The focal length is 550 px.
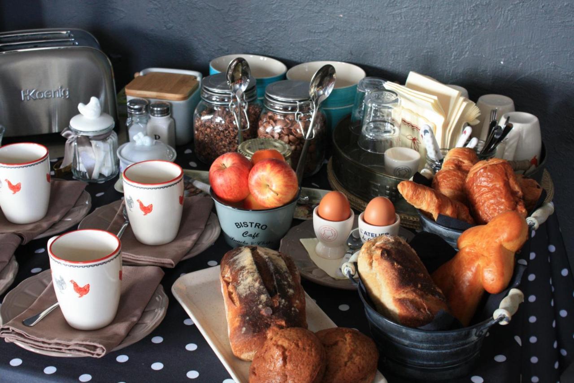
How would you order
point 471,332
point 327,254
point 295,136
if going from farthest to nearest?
point 295,136 > point 327,254 > point 471,332

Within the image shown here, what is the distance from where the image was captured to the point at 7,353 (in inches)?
26.9

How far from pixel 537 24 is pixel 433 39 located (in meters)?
0.22

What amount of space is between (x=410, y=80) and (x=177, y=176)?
0.58m

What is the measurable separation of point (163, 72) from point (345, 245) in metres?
0.71

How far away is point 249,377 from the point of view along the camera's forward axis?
619 millimetres

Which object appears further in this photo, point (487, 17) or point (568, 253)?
point (568, 253)

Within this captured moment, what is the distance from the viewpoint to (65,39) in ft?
4.09

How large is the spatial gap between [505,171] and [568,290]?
394mm

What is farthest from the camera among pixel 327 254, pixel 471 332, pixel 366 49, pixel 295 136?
pixel 366 49

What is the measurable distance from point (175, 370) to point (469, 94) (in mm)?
985

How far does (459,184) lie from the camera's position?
832mm

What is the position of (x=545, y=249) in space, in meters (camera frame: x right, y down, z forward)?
(0.49, 0.11, 1.05)

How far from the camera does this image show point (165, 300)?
77cm

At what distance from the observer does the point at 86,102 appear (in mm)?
1228

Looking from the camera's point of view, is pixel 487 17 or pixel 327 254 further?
pixel 487 17

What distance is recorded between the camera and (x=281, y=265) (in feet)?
2.47

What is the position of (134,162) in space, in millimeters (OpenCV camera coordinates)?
(-287, -54, 1030)

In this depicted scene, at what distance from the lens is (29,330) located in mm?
679

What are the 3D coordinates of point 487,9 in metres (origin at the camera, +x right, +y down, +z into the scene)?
(0.44, -0.40, 1.22)

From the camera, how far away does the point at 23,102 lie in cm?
118

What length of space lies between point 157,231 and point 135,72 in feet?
2.74
